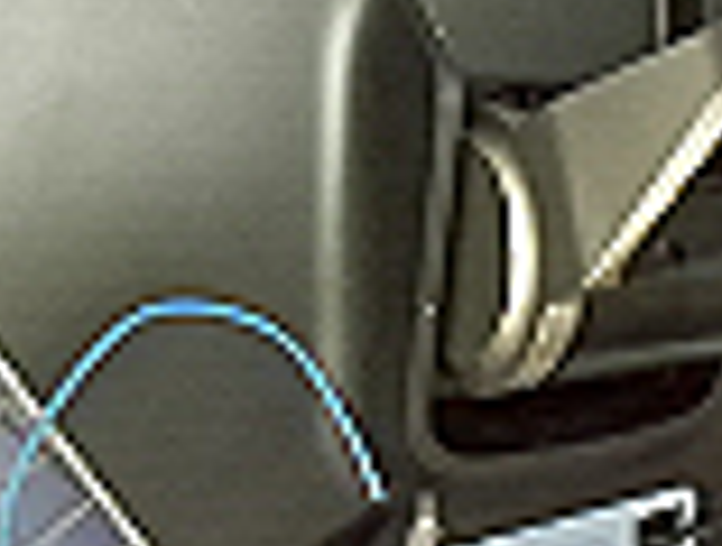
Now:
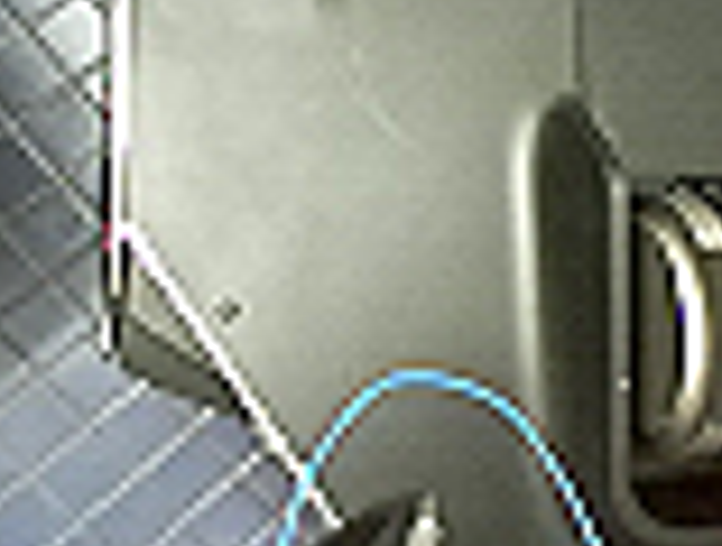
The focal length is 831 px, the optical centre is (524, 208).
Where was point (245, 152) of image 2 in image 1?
out of view
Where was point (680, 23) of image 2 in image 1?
out of view
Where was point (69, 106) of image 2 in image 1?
out of view
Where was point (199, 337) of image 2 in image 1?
out of view
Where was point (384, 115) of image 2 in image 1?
out of view
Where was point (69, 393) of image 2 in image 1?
out of view
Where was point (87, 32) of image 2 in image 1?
out of view
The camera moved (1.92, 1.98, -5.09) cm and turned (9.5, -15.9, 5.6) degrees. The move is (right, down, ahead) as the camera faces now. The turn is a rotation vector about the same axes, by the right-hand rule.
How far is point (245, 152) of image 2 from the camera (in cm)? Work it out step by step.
Same point in image 1: out of view, so can't triangulate
Depth: about 38.4 cm
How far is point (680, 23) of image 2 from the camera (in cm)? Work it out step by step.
Same point in image 1: out of view, so can't triangulate
Depth: about 51.2 cm
